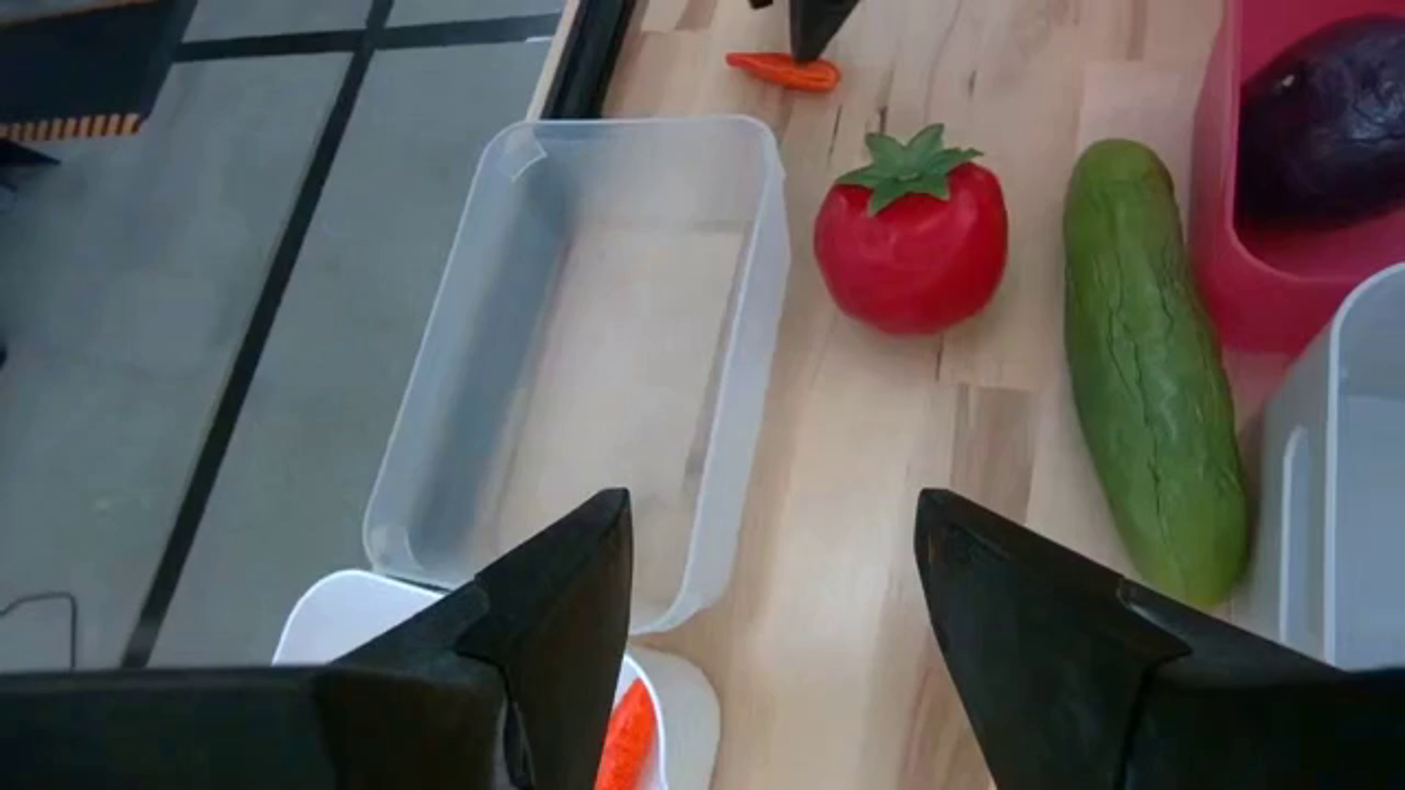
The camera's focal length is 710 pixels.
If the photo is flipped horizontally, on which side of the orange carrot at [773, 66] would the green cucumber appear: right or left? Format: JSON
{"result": "left"}
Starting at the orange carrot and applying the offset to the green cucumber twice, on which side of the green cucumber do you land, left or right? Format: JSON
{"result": "right"}
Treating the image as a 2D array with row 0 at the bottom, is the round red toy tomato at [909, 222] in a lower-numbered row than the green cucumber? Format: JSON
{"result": "no"}
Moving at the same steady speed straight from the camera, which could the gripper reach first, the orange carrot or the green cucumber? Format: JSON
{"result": "the green cucumber"}
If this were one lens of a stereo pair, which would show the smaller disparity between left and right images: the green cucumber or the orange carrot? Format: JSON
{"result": "the orange carrot"}
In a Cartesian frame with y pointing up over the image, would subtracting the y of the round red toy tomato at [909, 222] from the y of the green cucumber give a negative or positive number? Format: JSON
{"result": "negative"}
